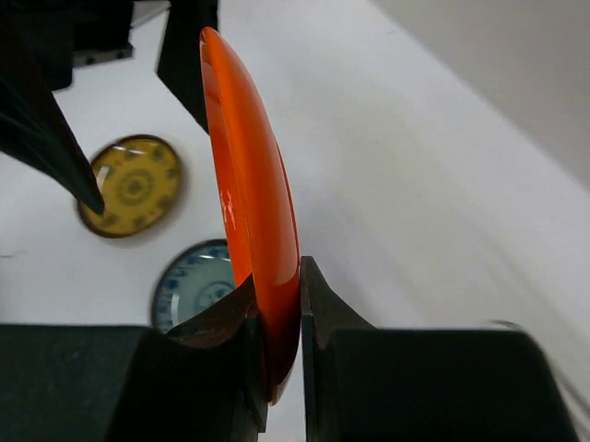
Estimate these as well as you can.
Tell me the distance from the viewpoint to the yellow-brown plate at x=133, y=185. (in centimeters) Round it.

48 centimeters

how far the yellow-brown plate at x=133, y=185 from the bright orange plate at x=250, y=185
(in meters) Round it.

0.43 meters

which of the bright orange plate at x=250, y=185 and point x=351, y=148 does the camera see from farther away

point x=351, y=148

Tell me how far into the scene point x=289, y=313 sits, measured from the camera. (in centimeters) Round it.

11 centimeters

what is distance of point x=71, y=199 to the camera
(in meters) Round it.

0.49 meters

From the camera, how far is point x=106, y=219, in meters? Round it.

0.47 meters

